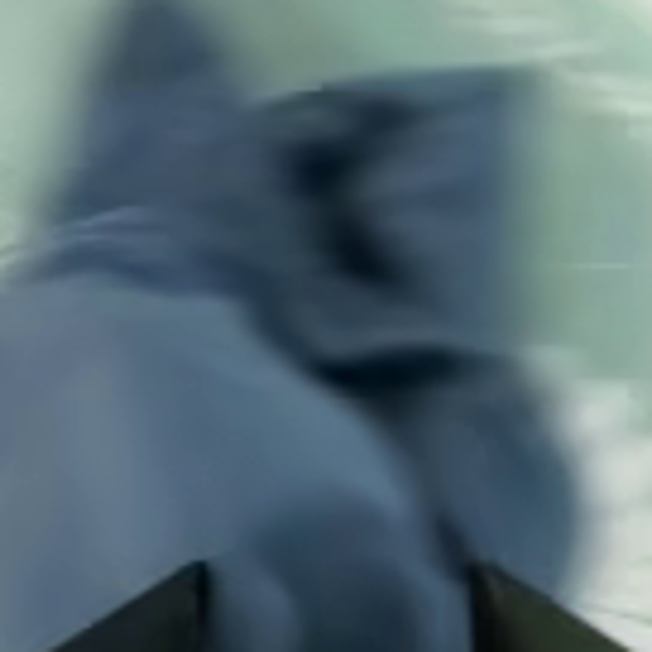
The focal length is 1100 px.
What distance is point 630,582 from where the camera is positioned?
0.959ft

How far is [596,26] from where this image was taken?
0.905 ft

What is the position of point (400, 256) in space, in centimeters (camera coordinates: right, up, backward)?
(2.0, 1.8, -29.3)

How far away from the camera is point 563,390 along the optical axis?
29.1 centimetres

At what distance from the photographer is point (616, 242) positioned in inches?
11.12

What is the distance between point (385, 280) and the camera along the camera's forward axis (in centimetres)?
29.3

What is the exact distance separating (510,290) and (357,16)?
8.2 centimetres

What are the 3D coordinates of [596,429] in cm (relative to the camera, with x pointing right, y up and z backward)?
(7.2, -2.7, -28.9)

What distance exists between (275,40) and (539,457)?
0.13 meters

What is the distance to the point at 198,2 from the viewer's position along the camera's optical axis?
29.7cm

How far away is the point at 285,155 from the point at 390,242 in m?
0.04

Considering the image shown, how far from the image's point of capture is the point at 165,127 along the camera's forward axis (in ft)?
1.00

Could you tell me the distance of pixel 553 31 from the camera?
0.28 metres

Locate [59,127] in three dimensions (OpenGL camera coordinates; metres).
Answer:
(-0.074, 0.055, -0.309)

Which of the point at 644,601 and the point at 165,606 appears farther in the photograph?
the point at 644,601

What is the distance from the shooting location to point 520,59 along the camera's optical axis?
0.28 metres

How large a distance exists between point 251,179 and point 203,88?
0.03 metres

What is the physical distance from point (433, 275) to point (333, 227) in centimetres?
3.0

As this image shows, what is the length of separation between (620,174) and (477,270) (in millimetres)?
43

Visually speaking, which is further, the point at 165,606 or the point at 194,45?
the point at 194,45
